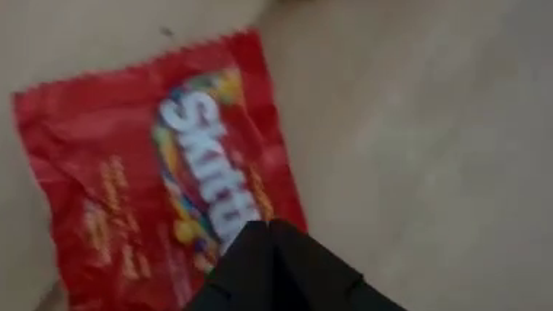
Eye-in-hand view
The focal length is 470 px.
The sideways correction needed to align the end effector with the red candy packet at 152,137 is 28 millimetres left.
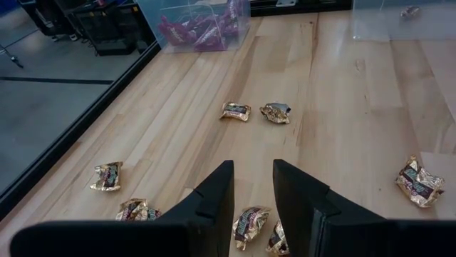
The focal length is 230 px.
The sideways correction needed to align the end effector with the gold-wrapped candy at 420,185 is 186 millimetres right.
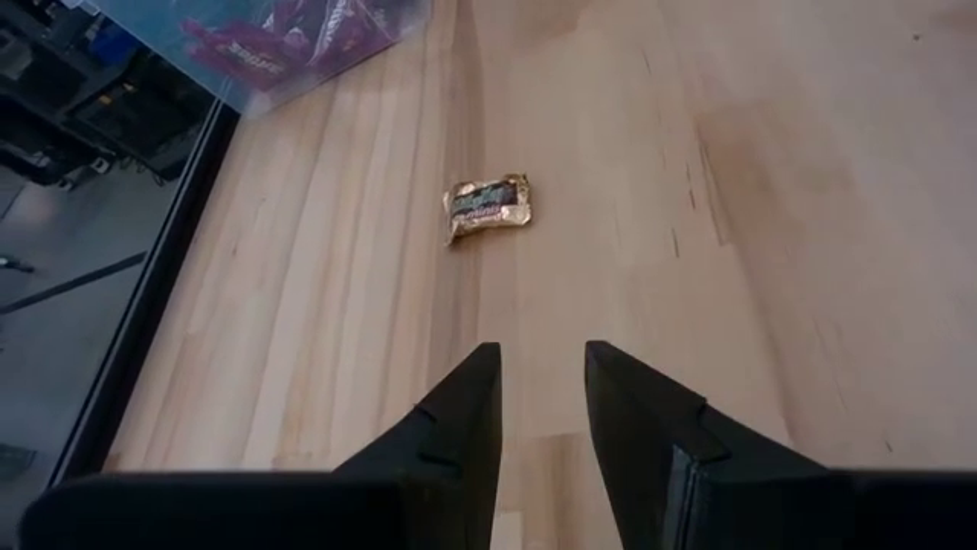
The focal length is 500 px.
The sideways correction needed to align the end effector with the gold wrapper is 14 millimetres left.
